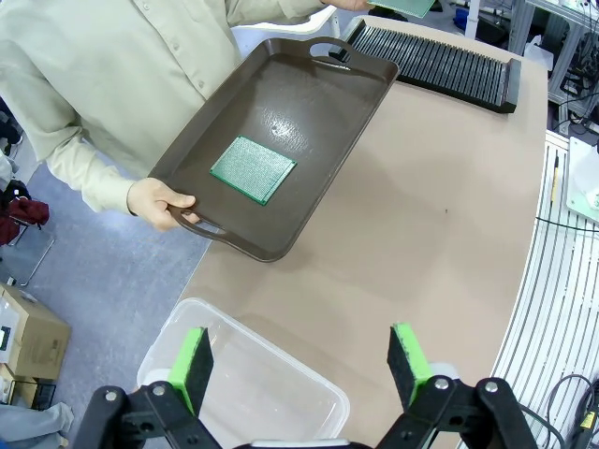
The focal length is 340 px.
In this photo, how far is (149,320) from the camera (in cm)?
156.0

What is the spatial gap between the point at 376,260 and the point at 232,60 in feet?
1.634

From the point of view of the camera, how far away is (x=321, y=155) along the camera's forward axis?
0.484 metres

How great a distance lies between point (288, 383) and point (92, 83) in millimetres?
617

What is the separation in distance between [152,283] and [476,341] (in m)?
1.563

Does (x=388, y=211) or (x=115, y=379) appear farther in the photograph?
(x=115, y=379)

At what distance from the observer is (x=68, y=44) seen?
386 mm

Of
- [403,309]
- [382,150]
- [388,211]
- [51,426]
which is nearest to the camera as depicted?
[403,309]

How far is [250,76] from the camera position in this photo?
59.6cm

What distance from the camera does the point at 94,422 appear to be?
2.89 inches

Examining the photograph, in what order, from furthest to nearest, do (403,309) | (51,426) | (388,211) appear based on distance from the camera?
1. (51,426)
2. (388,211)
3. (403,309)

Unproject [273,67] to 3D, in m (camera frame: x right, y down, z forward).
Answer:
(-0.050, -0.306, 0.591)

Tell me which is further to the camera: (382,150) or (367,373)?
(382,150)

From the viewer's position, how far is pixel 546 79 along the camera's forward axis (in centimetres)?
67.3

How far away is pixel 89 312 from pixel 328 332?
5.563ft

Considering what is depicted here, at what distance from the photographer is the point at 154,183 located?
501 millimetres

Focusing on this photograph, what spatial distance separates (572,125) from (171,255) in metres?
2.474

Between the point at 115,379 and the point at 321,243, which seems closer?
the point at 321,243

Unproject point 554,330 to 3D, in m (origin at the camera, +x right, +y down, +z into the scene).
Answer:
(0.574, 0.229, 0.585)

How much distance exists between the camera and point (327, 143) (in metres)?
0.489

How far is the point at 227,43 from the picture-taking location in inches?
24.26

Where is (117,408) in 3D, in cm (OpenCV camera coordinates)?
(-5.5, 5.4, 8.2)

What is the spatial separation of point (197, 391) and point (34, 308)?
83.08 inches
